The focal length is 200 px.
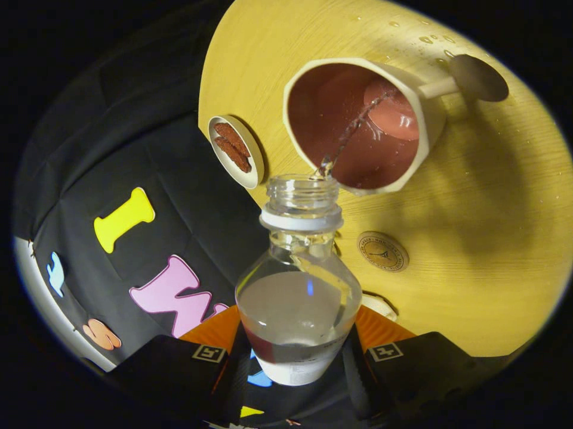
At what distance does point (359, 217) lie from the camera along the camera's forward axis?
28.1 cm

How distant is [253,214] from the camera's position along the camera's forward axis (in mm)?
684

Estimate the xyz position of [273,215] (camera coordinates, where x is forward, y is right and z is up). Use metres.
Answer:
(0.077, -0.005, -0.001)

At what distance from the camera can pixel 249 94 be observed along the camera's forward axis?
0.26 m

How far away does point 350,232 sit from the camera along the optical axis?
0.33m

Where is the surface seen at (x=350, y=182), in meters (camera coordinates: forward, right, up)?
(0.103, 0.035, 0.021)

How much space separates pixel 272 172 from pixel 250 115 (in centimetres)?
14.1

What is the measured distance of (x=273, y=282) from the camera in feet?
0.26

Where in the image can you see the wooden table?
(497, 239)

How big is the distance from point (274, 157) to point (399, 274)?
332mm

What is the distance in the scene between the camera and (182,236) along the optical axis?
1.979 feet

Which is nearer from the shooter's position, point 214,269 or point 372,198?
point 372,198

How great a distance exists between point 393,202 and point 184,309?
70.9 centimetres

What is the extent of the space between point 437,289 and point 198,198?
0.73 metres

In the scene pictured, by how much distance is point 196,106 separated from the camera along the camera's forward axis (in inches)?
27.80

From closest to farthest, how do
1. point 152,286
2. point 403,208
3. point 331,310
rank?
point 331,310 < point 403,208 < point 152,286

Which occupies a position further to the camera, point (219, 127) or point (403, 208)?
point (219, 127)

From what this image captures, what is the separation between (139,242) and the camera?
21.77 inches
